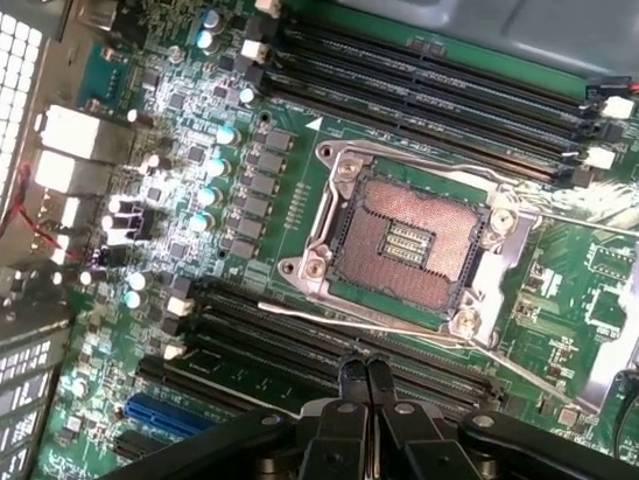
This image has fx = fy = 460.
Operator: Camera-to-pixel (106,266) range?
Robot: Around 21.3 cm.
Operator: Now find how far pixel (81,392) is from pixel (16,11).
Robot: Around 17.1 cm.
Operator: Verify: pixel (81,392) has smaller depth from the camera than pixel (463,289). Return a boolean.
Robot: False
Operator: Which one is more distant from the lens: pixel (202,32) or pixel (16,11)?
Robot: Pixel (202,32).
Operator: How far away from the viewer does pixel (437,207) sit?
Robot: Around 19.9 cm.
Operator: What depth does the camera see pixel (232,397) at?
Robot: Around 20.9 cm.
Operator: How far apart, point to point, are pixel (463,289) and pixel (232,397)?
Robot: Around 11.4 cm.
